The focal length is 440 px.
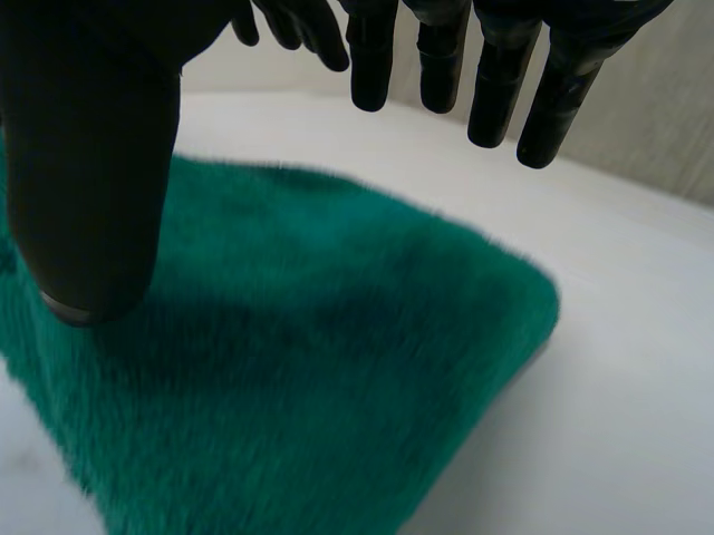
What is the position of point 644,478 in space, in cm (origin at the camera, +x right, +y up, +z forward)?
(11.2, -8.3, 16.8)

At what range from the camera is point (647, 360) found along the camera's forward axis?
0.231 m

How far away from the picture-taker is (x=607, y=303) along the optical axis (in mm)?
277

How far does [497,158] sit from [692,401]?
0.410 meters

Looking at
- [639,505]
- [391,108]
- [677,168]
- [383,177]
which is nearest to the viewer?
[639,505]

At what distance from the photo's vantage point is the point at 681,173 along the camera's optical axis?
1.765ft

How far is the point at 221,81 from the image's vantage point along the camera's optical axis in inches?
26.09

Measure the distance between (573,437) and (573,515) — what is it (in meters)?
0.037

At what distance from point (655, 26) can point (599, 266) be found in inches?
15.49

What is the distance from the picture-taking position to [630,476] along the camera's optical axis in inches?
6.60

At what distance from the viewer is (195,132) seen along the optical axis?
0.481m

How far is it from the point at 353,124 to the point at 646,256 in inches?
15.63

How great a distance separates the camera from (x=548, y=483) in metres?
0.161

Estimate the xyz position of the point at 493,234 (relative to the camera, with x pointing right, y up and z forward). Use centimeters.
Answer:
(11.0, 2.3, 34.4)

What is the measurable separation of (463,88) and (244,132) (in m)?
0.401

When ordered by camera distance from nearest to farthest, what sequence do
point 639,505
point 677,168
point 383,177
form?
point 639,505, point 383,177, point 677,168

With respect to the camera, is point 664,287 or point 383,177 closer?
point 664,287

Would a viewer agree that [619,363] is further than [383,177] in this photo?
No

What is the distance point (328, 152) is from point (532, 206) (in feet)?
0.711

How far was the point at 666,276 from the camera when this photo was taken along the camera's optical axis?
12.76 inches

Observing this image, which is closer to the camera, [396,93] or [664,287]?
[664,287]

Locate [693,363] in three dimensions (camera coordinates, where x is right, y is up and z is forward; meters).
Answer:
(0.184, -0.054, 0.235)

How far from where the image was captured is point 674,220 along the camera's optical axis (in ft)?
1.487
